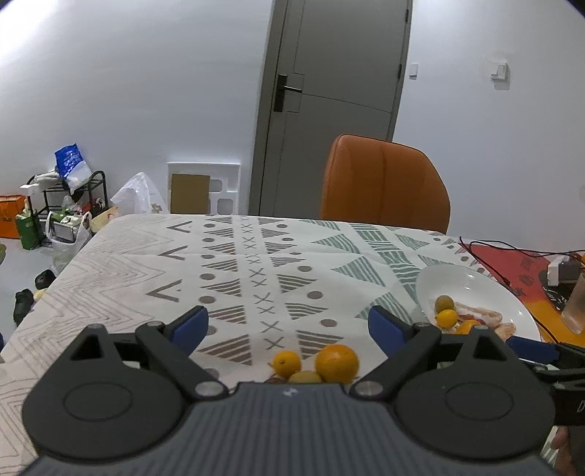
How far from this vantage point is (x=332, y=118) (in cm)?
152.9

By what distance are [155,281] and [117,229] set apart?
0.176 m

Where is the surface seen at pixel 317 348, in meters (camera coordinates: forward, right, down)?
(0.249, 0.027, 0.100)

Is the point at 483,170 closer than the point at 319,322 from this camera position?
No

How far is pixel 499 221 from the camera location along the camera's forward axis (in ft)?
2.753

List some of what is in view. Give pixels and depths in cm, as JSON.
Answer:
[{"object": "patterned tablecloth", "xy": [146, 264], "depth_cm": 32.6}]

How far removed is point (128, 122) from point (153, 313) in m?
1.598

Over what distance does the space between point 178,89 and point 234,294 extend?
1509 mm

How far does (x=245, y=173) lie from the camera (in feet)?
5.324

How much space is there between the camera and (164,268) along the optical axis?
0.323 m

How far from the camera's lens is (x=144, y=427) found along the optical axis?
0.041 meters

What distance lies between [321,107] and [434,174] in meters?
0.965

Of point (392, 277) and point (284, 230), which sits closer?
point (392, 277)

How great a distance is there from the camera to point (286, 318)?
10.94 inches

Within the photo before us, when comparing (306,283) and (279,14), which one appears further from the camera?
(279,14)

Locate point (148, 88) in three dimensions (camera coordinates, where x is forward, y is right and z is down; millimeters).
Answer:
(1260, -839, -927)

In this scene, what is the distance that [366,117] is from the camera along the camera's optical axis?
1.549 m

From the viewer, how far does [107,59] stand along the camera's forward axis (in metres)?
1.089
